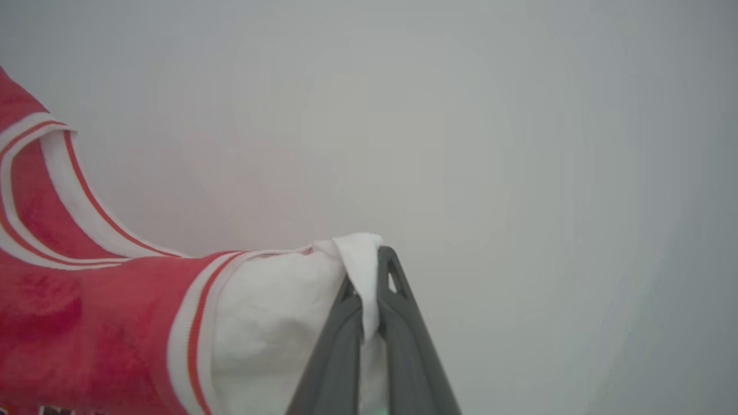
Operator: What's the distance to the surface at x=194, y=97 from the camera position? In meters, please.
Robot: roughly 0.303 meters
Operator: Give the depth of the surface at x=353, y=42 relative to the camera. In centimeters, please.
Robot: roughly 31.7 centimeters
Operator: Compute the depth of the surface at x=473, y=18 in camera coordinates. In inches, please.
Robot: roughly 12.1 inches
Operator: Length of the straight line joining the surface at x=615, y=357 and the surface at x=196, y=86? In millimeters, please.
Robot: roughly 603 millimeters
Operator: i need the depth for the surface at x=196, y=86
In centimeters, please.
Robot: roughly 30.5 centimeters
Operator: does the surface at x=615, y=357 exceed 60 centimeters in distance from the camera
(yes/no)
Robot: no
